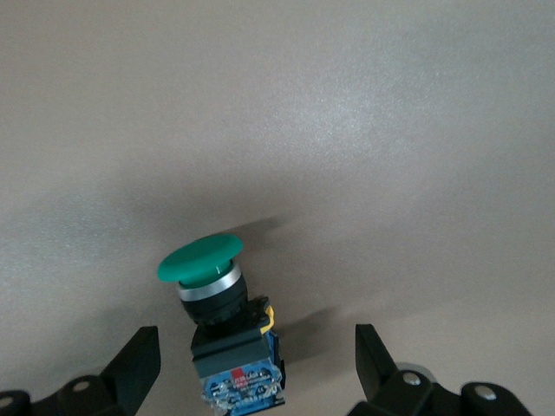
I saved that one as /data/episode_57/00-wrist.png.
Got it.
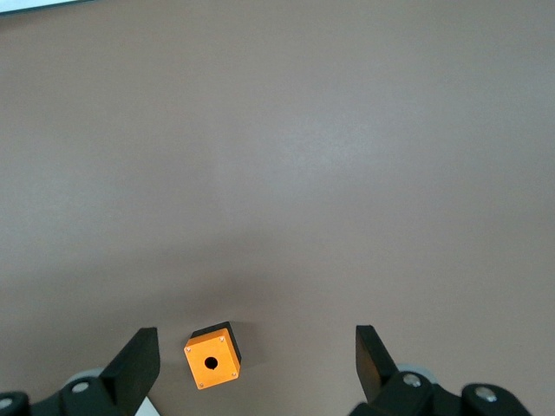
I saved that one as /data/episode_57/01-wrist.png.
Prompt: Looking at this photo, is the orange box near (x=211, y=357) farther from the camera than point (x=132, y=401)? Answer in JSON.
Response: {"value": true}

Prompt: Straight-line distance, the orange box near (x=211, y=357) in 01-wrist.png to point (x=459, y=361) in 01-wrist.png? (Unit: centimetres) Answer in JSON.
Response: {"value_cm": 46.2}

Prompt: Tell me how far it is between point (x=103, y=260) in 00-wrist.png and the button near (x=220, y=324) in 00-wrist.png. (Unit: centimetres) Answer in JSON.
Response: {"value_cm": 6.9}

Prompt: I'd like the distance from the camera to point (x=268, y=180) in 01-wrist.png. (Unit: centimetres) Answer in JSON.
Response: {"value_cm": 59.8}

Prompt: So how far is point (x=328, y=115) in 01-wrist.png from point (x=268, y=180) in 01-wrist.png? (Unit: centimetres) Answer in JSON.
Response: {"value_cm": 15.7}

